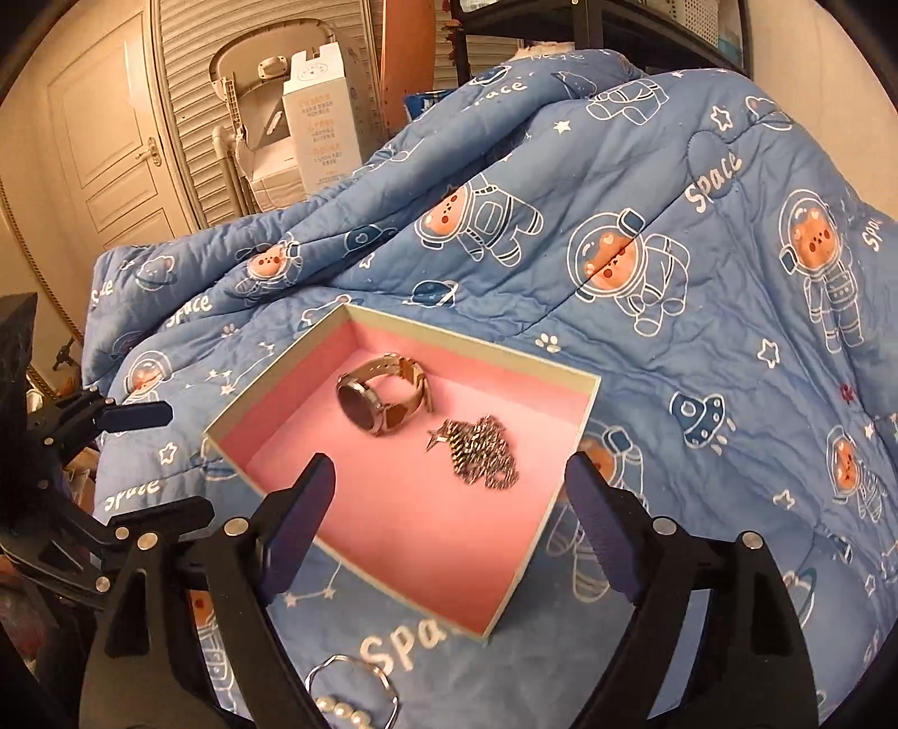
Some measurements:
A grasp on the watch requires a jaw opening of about 6.2 cm.
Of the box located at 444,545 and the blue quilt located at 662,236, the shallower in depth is the box.
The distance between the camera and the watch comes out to 21.3 cm.
